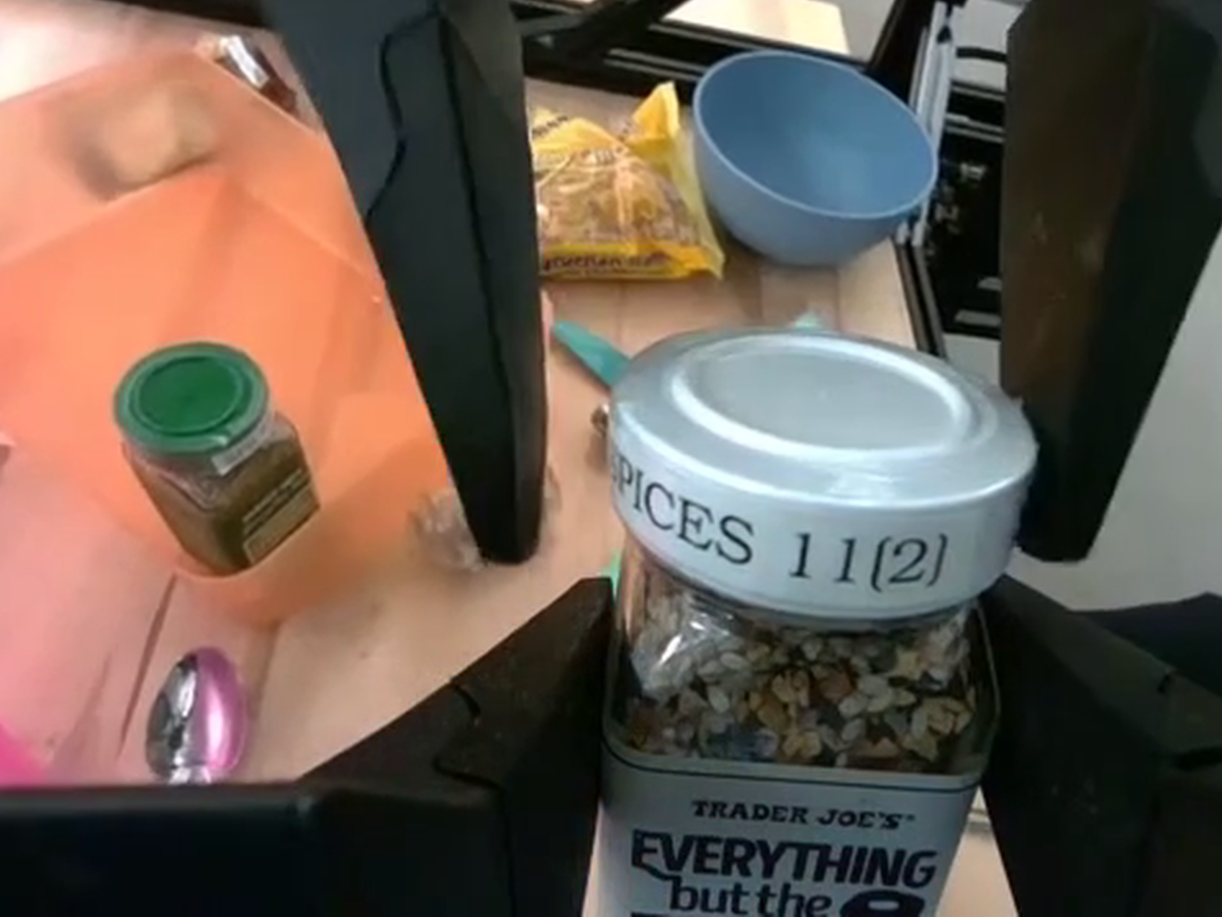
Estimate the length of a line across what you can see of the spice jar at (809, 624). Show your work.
Actual size ≈ 3.9 cm
Endpoints: (619, 621), (980, 628)
Size in the image = sqrt((980 - 619)^2 + (628 - 621)^2) = 361 px
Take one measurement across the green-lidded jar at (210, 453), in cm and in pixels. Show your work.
Actual size ≈ 5.0 cm
Endpoints: (147, 492), (276, 414)
Size in the image = sqrt((276 - 147)^2 + (492 - 414)^2) = 151 px
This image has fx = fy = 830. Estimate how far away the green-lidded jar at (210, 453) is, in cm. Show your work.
Depth = focal length * actual size / size in the image = 830 * 5.0 / 151 = 27.5 cm
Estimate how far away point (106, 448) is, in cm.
36.0
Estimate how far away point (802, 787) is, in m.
0.087
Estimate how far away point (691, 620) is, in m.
0.084
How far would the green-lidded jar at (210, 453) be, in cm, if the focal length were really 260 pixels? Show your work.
Depth = focal length * actual size / size in the image = 260 * 5.0 / 151 = 8.6 cm
